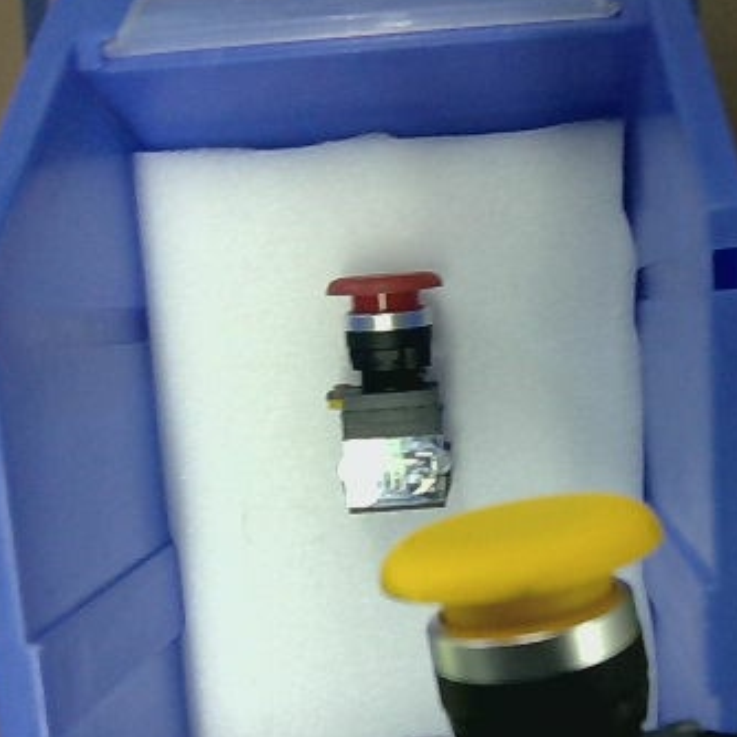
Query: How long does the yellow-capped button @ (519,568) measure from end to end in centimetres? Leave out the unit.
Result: 4.3
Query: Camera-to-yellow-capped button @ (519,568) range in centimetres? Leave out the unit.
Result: 14.9
